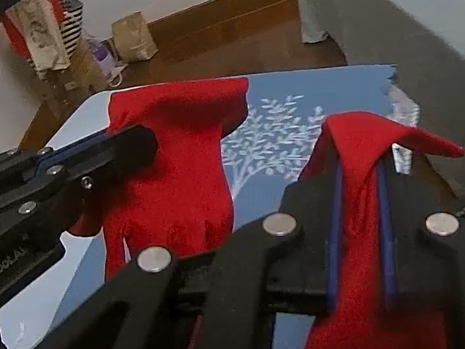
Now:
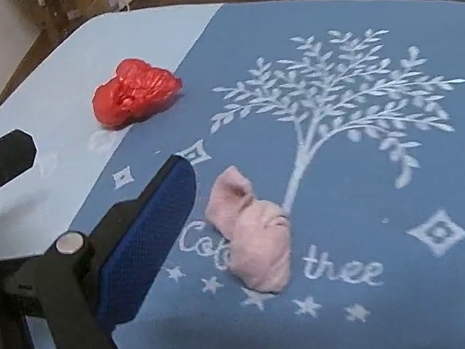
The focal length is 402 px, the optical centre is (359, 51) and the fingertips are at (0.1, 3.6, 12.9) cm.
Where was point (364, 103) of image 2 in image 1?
[278, 150]
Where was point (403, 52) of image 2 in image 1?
[311, 111]
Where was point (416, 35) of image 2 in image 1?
[322, 96]
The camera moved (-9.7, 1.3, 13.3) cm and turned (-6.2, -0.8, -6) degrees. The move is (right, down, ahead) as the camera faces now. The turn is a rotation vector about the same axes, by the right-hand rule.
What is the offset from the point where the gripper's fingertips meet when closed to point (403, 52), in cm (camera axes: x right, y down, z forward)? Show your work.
In image 1: (311, 111)
Lens distortion: small
With the camera's turn undone = (311, 111) rotated by (6.2, 0.8, 6) degrees = (313, 62)
Disparity in x = 313 - 403 = -90 px
Pixels from centre = 313 - 359 = -46 px
Depth = (focal length * move right - pixels from centre * move ahead) / disparity = (402 * (-9.7) - (-46) * 13.3) / (-90) = (-3899.4 - (-611.8)) / (-90) = -3287.6 / (-90) = 36.5 cm
Right of the camera = (x - centre x) * depth / focal length = (403 - 359) * 36.5 / 402 = 4.0 cm
Down from the camera = (y - centre y) * depth / focal length = (52 - 51) * 36.5 / 402 = 0.1 cm
Offset = (right, down, depth) - fingertips = (4.0, 0.1, 36.5) - (0.1, 3.6, 12.9) = (3.9, -3.5, 23.6) cm
If I closed now, would that point be between the fingertips? no
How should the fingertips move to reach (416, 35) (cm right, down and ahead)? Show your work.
In image 1: (322, 96)
Lens distortion: small
With the camera's turn undone = (322, 96) rotated by (6.2, 0.8, 6) degrees = (326, 49)
Disparity in x = 326 - 416 = -90 px
Pixels from centre = 326 - 359 = -33 px
Depth = (focal length * move right - pixels from centre * move ahead) / disparity = (402 * (-9.7) - (-33) * 13.3) / (-90) = (-3899.4 - (-438.9)) / (-90) = -3460.5 / (-90) = 38.5 cm
Right of the camera = (x - centre x) * depth / focal length = (416 - 359) * 38.5 / 402 = 5.5 cm
Down from the camera = (y - centre y) * depth / focal length = (35 - 51) * 38.5 / 402 = -1.5 cm
Offset = (right, down, depth) - fingertips = (5.5, -1.5, 38.5) - (0.1, 3.6, 12.9) = (5.4, -5.1, 25.6) cm
If I closed now, would that point be between the fingertips? no
